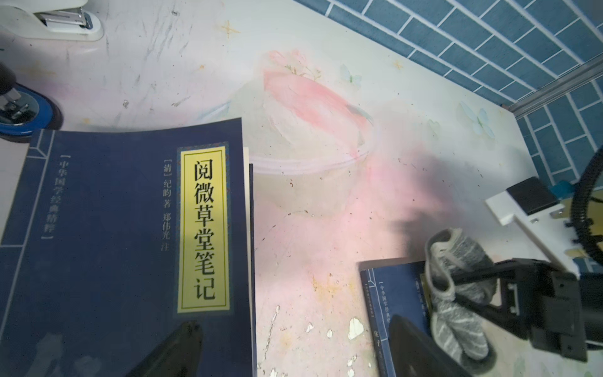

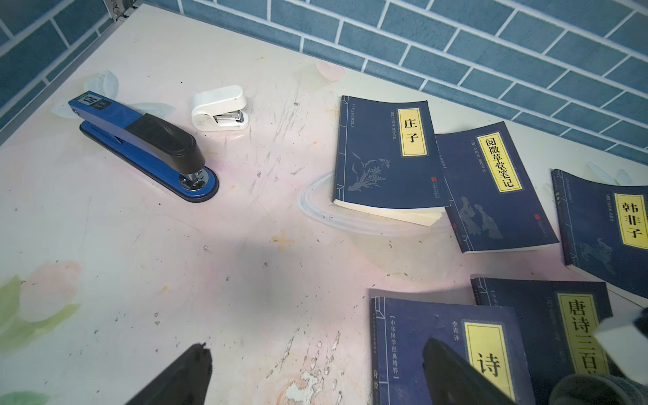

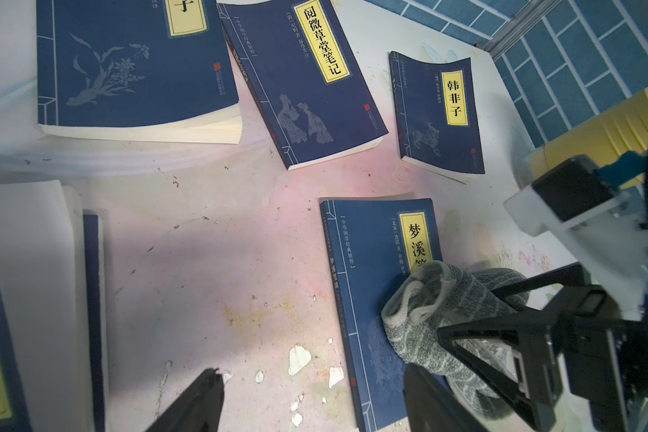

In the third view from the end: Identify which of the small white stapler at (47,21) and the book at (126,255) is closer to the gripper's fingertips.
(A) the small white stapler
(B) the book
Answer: B
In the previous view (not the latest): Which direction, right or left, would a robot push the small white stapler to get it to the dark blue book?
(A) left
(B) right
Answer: B
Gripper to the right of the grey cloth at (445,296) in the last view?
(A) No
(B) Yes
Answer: A
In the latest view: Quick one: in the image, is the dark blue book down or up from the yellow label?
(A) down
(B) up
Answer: A
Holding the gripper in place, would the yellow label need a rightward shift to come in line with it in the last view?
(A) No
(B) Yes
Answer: A
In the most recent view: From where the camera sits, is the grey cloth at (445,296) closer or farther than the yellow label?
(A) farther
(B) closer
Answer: B
